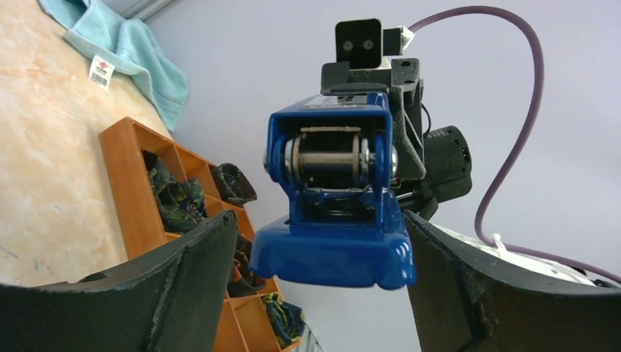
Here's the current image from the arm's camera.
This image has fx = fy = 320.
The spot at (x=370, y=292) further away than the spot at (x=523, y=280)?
yes
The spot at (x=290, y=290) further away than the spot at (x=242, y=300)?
yes
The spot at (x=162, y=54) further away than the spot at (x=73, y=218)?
yes
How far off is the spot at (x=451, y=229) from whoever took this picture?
That's 64.2 cm.
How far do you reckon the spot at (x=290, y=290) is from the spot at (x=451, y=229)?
roughly 37.0 cm
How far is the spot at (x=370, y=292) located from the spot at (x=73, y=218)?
57.2 cm or so.
